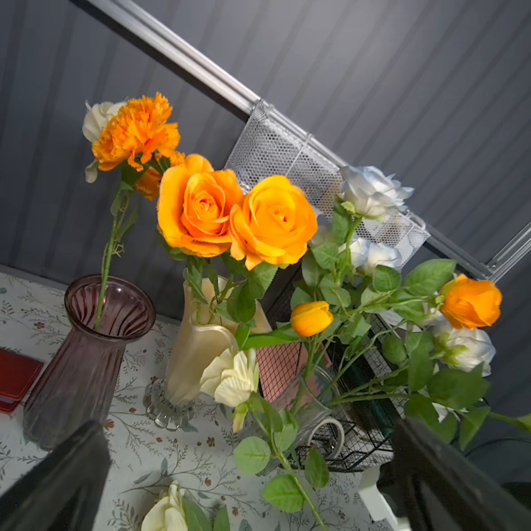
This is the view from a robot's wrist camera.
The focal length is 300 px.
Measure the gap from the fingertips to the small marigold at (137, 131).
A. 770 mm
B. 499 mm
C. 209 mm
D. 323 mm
C
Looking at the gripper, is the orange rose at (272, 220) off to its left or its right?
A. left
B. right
B
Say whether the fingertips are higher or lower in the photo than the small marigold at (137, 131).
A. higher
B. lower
B
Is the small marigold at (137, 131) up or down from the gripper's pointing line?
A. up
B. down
A
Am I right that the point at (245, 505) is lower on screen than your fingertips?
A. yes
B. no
A
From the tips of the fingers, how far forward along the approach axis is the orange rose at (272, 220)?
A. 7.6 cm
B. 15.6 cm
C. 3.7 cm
B
